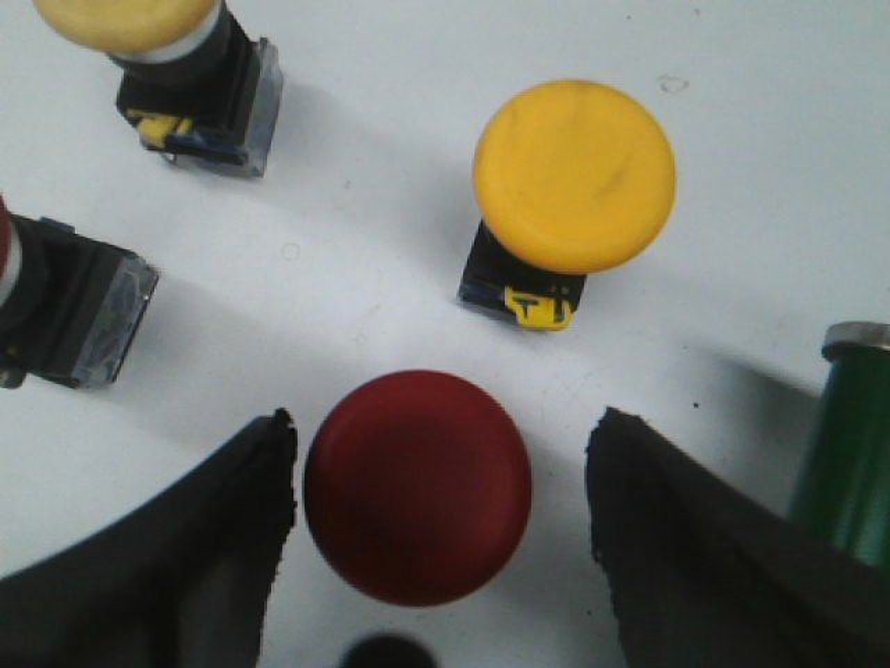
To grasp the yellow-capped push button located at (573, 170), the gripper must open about 4 cm.
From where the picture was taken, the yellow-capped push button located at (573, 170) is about 13 cm away.
